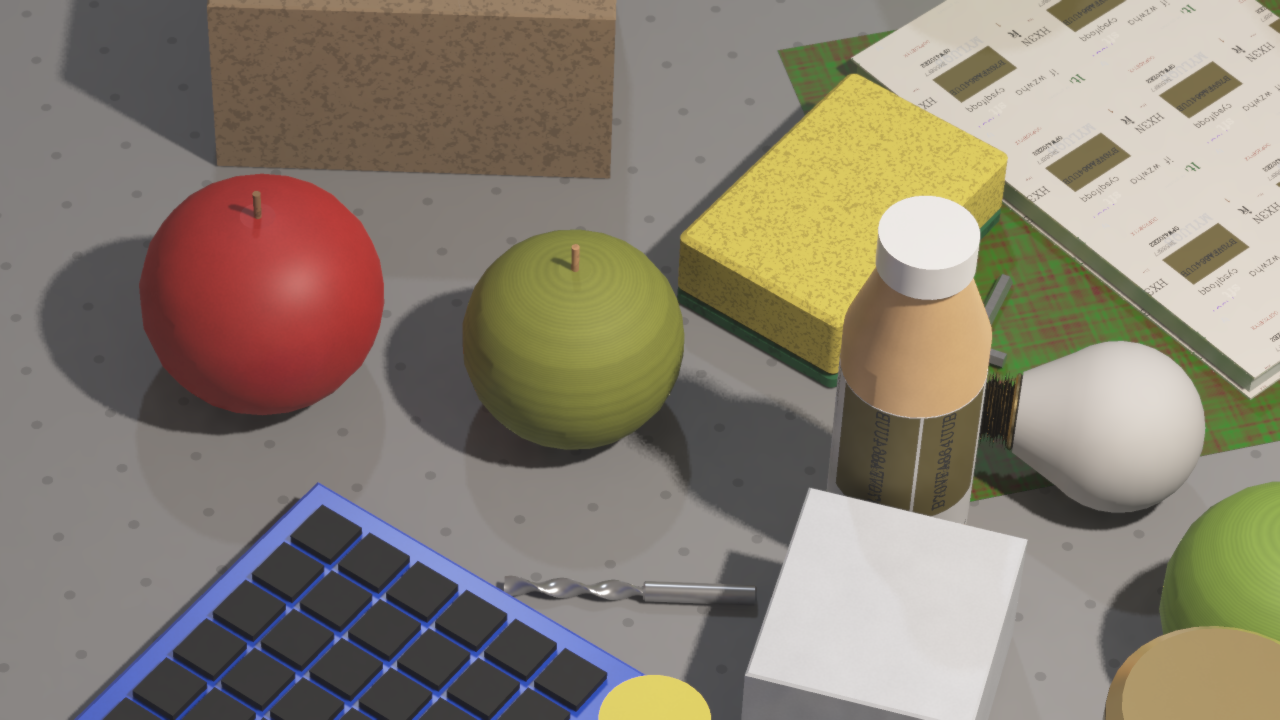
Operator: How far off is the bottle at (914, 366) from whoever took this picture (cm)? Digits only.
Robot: 124
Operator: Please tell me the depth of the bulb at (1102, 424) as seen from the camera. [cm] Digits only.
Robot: 130
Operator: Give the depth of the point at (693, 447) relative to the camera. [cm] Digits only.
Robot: 135
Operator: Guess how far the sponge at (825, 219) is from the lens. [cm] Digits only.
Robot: 138
